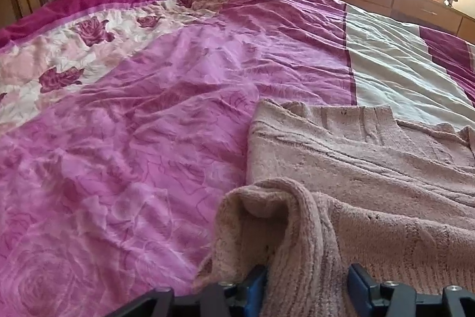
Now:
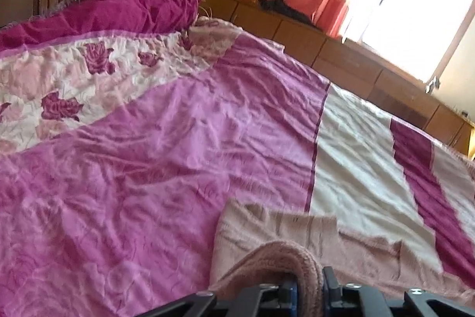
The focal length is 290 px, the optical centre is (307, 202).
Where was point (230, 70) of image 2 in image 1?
[238, 10]
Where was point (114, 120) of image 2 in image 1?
[119, 71]
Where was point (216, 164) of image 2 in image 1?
[239, 80]
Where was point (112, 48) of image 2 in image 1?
[106, 20]
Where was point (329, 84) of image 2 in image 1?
[346, 4]
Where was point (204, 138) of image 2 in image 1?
[222, 62]
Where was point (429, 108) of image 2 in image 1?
[453, 21]
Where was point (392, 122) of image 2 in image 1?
[421, 30]
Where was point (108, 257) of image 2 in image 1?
[113, 186]
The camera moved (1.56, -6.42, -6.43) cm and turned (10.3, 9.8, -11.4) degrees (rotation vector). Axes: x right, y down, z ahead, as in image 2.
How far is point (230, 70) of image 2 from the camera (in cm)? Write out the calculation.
In image 1: (238, 10)
Lens distortion: too large to triangulate
Depth ≈ 83.5 cm
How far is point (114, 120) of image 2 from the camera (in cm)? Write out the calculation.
In image 1: (119, 71)
Lens distortion: too large to triangulate
Depth ≈ 40.0 cm
